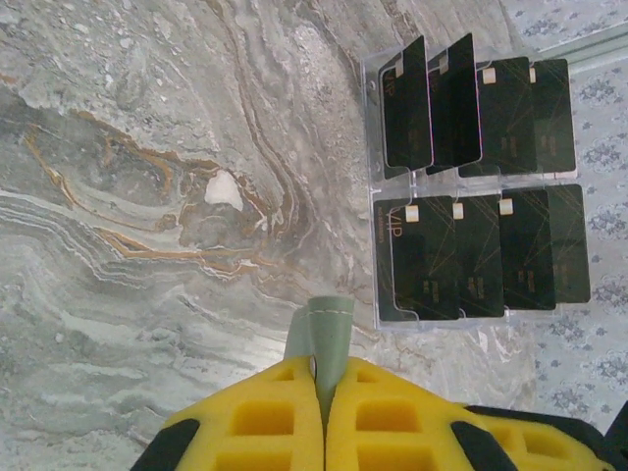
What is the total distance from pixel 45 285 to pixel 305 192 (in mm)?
137

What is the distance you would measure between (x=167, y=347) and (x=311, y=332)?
0.304 ft

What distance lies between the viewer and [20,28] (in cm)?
12.8

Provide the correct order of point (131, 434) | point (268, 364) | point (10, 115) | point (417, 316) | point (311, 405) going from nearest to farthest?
1. point (311, 405)
2. point (10, 115)
3. point (131, 434)
4. point (268, 364)
5. point (417, 316)

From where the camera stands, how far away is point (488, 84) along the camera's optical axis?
0.28 metres

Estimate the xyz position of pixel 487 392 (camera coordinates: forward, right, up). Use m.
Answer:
(0.428, 0.189, -0.175)

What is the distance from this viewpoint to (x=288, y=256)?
0.703ft

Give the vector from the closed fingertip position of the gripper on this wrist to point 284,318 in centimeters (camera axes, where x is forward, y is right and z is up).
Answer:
(11.5, -2.0, -0.9)

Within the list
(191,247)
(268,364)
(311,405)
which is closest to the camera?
(311,405)

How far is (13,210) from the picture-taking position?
12.3 centimetres

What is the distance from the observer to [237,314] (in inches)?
7.32

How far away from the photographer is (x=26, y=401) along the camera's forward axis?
0.12 meters

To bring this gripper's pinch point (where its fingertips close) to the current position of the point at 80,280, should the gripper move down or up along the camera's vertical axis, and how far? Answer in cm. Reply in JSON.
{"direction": "up", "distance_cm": 1.9}

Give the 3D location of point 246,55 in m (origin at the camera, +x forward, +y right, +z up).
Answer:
(0.201, -0.038, 0.095)

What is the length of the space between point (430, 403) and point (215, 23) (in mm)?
193

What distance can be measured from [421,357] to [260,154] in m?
0.22

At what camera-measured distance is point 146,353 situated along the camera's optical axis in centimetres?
15.2

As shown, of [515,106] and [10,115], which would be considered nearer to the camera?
[10,115]

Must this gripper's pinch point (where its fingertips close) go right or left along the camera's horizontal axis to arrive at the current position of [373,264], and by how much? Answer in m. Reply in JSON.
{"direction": "right", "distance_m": 0.038}

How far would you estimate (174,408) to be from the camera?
0.522 ft

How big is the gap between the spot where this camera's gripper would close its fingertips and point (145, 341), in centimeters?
9.2

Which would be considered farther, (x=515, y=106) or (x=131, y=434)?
(x=515, y=106)

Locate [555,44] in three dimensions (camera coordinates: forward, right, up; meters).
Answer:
(0.664, 0.413, 0.334)

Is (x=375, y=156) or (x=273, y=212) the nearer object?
(x=273, y=212)

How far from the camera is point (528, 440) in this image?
0.364 ft

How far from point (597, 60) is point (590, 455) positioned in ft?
2.48

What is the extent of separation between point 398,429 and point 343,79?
240mm
